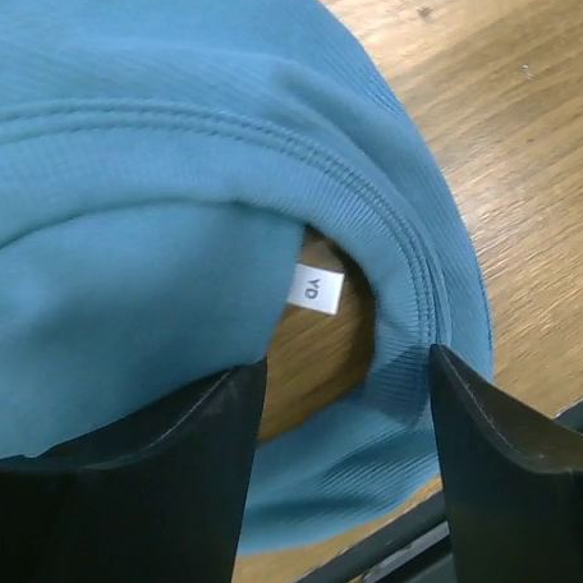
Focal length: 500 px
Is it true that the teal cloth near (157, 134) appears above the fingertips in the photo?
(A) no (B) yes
B
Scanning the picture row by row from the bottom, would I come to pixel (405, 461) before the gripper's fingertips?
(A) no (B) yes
B
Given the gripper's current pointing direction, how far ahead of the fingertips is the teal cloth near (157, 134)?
0.7 in
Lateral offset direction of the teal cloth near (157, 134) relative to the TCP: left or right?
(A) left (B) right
A
